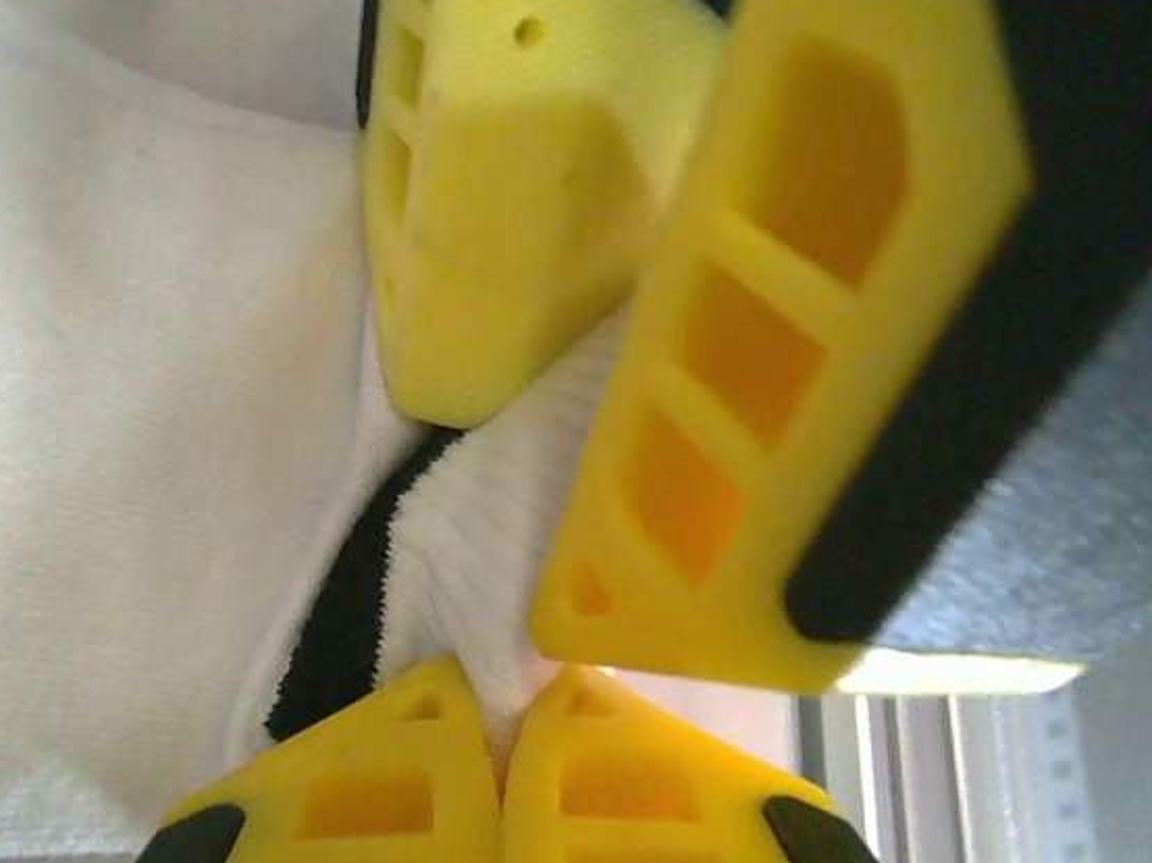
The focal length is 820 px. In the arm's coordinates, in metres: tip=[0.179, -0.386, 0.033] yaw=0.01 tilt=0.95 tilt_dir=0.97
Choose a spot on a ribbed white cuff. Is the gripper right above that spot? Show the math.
Ribbed white cuff: pixel (510, 516)
Going straight down, the gripper lands at: (503, 714)
Error right in the picture ≈ -0.005 m
Error up in the picture ≈ 0.021 m
Picture right, in the arm's axes = (cos(yaw), sin(yaw)) = (cos(0.01), sin(0.01)) = (1.000, 0.010)
Picture up, in the arm's axes = (-sin(yaw), cos(yaw)) = (-0.010, 1.000)
Move = error right * picture right + error up * picture up = -0.005 * (1.000, 0.010) + 0.021 * (-0.010, 1.000) = (-0.005, 0.021) m
Target = tip + move = (0.179, -0.386) + (-0.005, 0.021) = (0.174, -0.365) m
Length of the move = sqrt((-0.005)^2 + 0.021^2) = 0.022 m
Lined up (within 0.02 m)? 0.022 >= 0.02, so no
